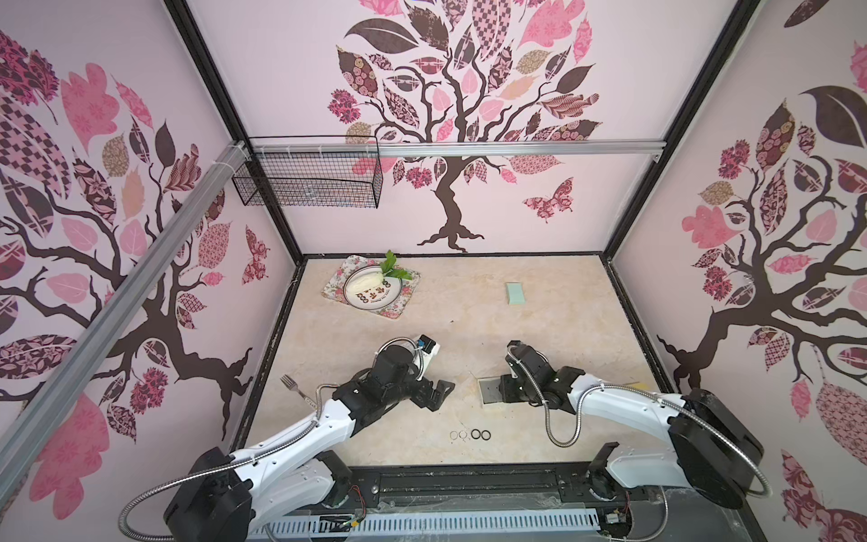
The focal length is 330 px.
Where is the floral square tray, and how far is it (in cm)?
(361, 282), 108.2 cm
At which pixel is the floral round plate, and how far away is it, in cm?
(367, 288), 109.4 cm
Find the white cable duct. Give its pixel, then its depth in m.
(466, 522), 0.714 m
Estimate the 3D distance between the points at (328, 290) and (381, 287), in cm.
18.2
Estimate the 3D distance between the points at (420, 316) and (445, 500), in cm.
50.9
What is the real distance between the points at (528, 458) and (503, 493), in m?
0.101
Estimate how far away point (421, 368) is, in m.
0.670
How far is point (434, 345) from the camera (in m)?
0.727
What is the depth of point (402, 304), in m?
1.083
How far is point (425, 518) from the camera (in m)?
0.718
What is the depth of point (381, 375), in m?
0.618
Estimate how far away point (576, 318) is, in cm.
105.9
